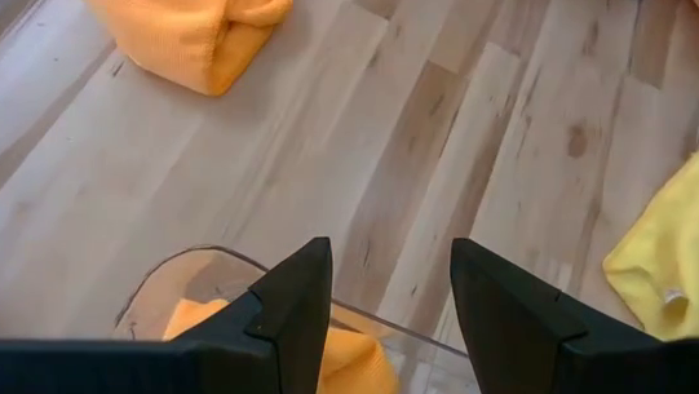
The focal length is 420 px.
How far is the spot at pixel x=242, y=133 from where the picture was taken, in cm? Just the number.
32.0

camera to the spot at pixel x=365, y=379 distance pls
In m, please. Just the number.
0.257

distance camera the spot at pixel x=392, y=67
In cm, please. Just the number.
35.7

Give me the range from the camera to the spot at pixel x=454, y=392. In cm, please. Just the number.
29.1

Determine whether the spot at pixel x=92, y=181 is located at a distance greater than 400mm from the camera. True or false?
False.

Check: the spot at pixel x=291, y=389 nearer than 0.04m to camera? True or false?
False.

